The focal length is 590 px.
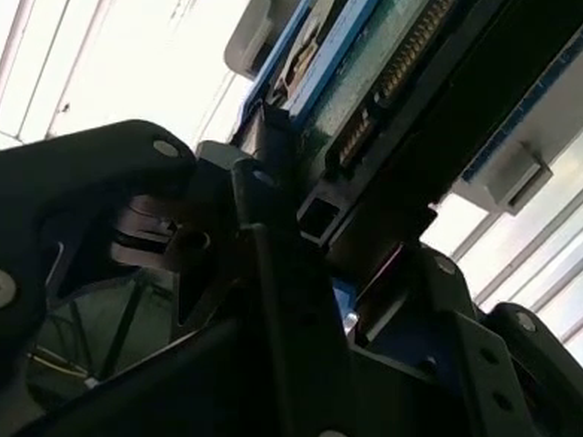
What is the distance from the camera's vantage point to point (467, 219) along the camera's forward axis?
0.404 meters

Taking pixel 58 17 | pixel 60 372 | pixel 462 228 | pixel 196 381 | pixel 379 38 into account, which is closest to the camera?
pixel 196 381

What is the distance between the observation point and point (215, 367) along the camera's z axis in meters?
0.078

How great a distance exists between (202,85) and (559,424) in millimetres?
297

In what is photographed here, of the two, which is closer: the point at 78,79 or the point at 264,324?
the point at 264,324

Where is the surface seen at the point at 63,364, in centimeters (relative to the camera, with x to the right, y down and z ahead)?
(-60.8, 39.0, 157.3)

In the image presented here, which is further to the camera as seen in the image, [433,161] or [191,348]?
[433,161]

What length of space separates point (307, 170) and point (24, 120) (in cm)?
30.3

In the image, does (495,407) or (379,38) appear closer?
(495,407)

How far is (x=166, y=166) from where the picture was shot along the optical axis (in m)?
0.104

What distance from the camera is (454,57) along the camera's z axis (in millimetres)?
105

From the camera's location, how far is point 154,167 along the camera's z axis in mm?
102

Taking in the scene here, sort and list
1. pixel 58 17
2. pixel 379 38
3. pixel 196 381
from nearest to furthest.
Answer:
pixel 196 381, pixel 379 38, pixel 58 17

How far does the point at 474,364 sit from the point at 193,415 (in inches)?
1.81

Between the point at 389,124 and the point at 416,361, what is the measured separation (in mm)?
45

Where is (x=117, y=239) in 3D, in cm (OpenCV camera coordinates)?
(-3.1, 0.4, 10.5)

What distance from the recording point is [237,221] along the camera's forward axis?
10.4 centimetres

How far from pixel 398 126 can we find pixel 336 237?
0.027 meters

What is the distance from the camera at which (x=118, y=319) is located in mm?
1493

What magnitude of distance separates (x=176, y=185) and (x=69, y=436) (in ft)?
0.177

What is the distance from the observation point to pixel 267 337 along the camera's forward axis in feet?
0.255

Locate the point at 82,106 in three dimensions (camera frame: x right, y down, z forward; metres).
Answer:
(-0.132, -0.071, 0.369)

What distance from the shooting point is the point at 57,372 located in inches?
62.61
